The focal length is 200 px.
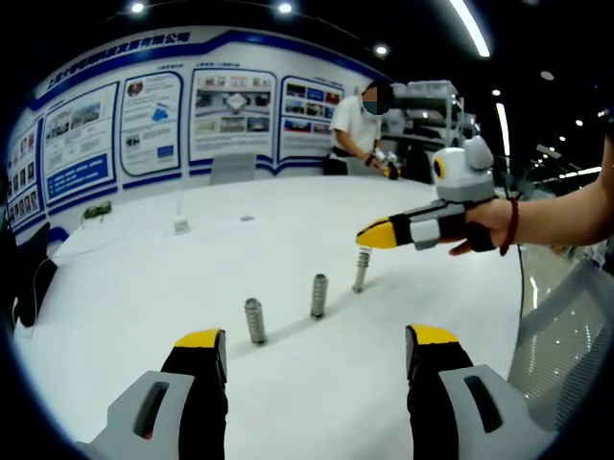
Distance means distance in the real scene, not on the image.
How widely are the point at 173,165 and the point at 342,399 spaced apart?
2230 mm

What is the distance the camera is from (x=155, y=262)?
0.29 m

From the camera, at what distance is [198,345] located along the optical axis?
7.7 centimetres

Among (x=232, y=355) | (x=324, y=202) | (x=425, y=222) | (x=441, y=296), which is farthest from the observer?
(x=324, y=202)

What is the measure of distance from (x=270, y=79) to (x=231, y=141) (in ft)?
2.85

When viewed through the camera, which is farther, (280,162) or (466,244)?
(280,162)

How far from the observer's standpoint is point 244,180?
164.4 centimetres

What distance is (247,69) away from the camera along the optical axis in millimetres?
1587

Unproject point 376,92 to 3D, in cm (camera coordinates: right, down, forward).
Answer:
(48.8, -107.9, 120.7)

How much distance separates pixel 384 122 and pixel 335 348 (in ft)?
9.87

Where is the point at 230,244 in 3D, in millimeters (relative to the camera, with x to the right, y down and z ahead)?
(-160, 20, 378)

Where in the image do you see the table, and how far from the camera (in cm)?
[317, 216], 55.7 cm

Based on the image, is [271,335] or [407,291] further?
[407,291]

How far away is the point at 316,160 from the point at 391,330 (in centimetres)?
263.0

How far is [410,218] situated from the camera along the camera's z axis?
20.8 centimetres

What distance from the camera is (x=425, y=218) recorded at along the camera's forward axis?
191 millimetres

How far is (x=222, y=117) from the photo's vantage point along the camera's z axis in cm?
170.9

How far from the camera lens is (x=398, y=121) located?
2302mm
